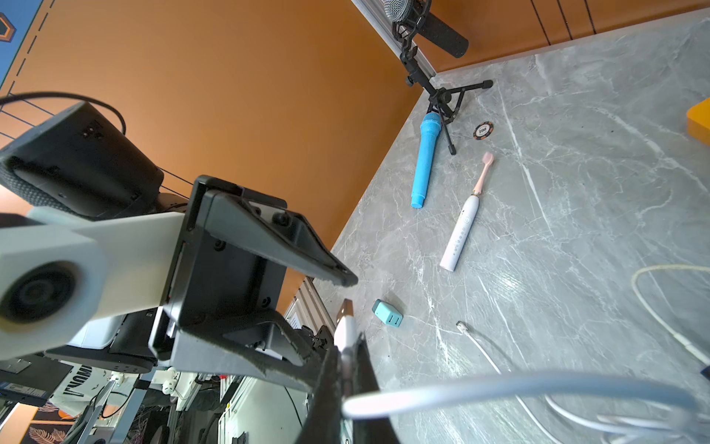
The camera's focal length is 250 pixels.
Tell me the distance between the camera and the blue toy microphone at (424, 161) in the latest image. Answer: 22.8 inches
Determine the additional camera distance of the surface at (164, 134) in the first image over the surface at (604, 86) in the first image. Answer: 7.9 inches
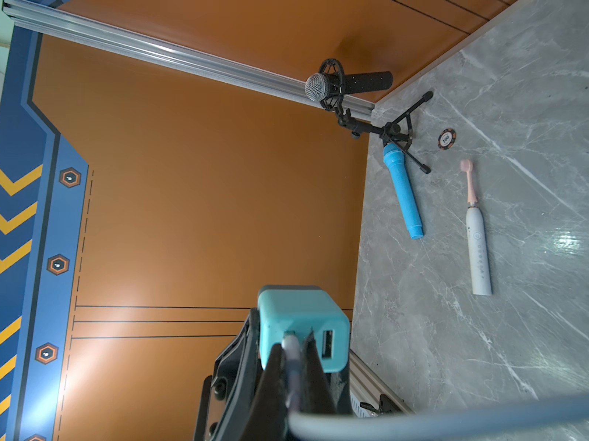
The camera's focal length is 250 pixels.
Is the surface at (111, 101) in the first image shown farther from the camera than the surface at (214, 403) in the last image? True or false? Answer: true
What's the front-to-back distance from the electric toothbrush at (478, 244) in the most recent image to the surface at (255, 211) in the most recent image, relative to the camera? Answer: 12.9 inches
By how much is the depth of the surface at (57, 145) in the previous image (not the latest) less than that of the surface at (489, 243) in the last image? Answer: 10.8 inches
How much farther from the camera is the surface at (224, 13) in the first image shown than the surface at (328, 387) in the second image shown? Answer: 19.2 inches
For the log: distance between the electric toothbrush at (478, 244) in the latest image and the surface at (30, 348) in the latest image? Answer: 37.9 inches
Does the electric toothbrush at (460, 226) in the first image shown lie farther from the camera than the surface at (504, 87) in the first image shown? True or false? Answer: false
